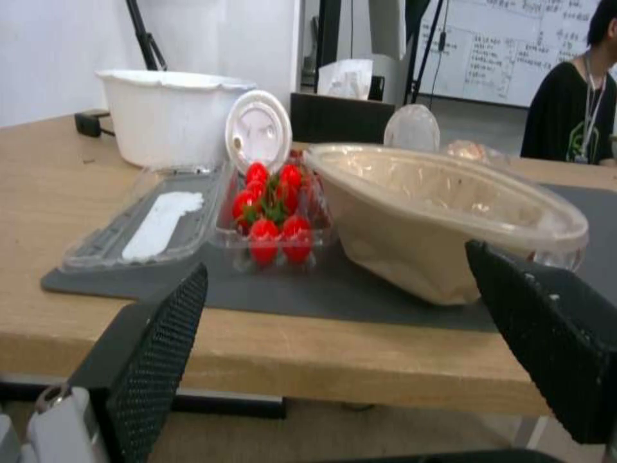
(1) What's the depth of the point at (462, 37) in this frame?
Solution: approximately 2.31 meters
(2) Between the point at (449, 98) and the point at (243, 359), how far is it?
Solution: approximately 2.68 meters
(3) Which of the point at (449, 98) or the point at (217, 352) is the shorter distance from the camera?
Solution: the point at (217, 352)
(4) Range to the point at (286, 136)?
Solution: approximately 0.42 meters
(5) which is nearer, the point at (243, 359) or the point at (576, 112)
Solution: the point at (243, 359)
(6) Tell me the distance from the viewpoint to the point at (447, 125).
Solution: approximately 2.83 meters
